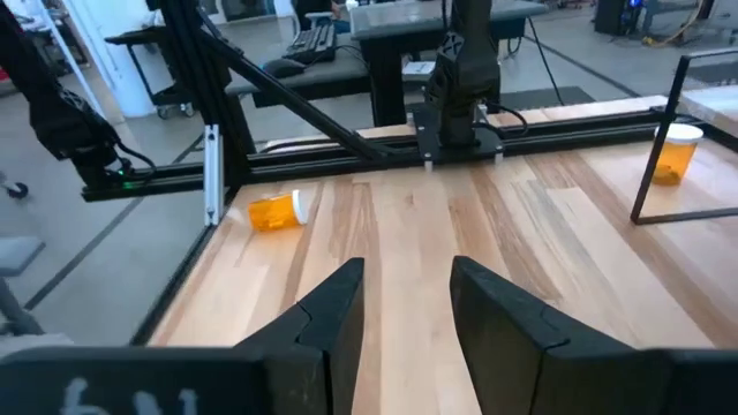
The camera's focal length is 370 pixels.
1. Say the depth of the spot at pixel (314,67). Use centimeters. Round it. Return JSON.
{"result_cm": 96}
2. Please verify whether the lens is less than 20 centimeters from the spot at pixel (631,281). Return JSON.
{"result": false}
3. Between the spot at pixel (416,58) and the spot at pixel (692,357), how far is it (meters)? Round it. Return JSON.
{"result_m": 1.00}
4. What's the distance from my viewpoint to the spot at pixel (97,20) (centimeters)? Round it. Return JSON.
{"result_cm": 318}
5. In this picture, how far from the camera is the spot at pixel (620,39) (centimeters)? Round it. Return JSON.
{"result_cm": 390}
